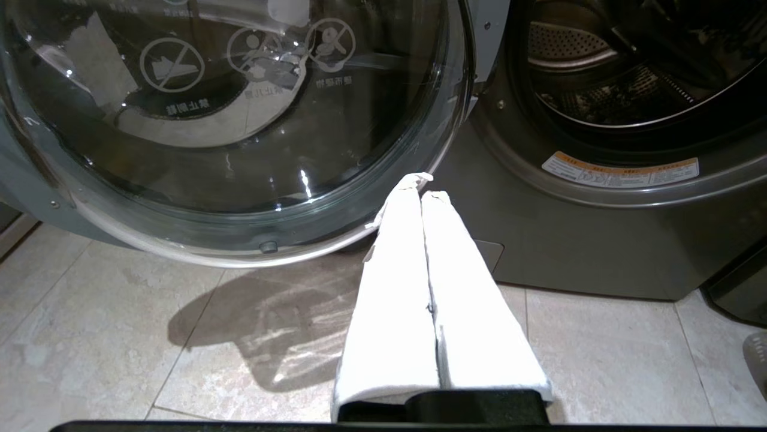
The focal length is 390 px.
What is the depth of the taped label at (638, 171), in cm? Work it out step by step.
True size ~ 24.0 cm
Opposite edges: (542, 167), (697, 175)
Size in pixels = sqrt((697 - 542)**2 + (175 - 167)**2) = 155 px
Distance from the camera = focal length * true size / size in pixels = 390 * 24.0 / 155 = 60.4 cm
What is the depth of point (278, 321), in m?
0.786
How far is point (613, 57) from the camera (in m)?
0.969
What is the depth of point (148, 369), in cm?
71.2
